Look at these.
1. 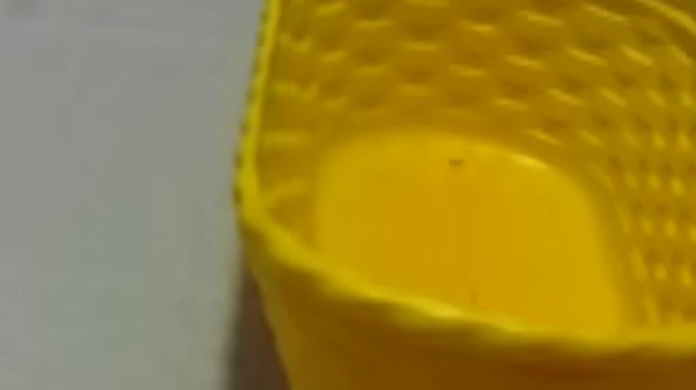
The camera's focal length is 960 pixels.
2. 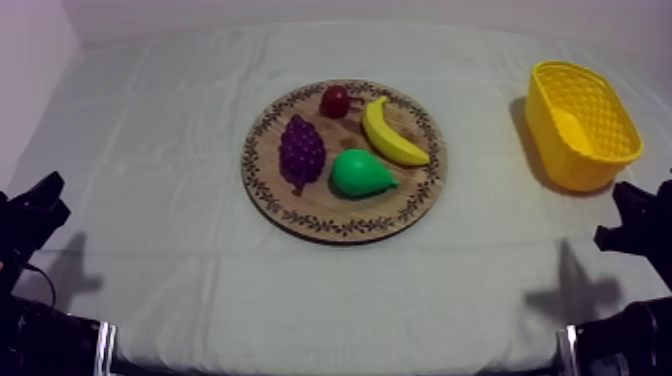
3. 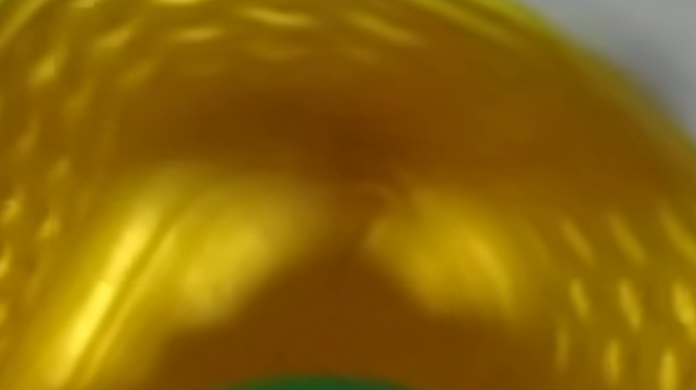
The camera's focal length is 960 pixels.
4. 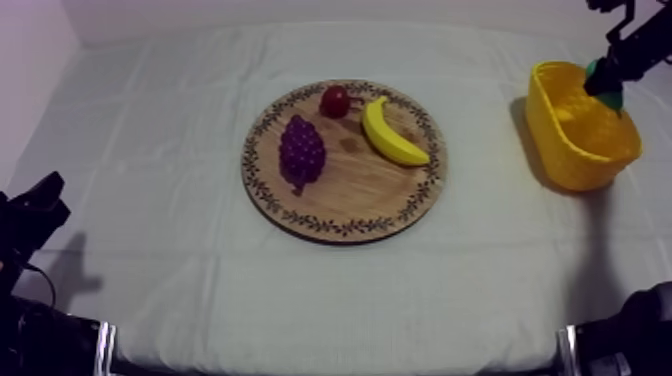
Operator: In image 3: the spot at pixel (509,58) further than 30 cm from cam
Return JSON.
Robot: {"result": false}
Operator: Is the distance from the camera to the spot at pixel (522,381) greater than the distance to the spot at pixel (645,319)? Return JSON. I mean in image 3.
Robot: {"result": true}
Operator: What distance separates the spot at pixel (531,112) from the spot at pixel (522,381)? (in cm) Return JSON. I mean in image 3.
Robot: {"result_cm": 9.4}
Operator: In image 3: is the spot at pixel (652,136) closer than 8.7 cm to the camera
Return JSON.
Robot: {"result": false}
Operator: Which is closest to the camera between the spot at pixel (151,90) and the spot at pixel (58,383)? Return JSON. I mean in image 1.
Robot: {"result": "spot at pixel (58,383)"}
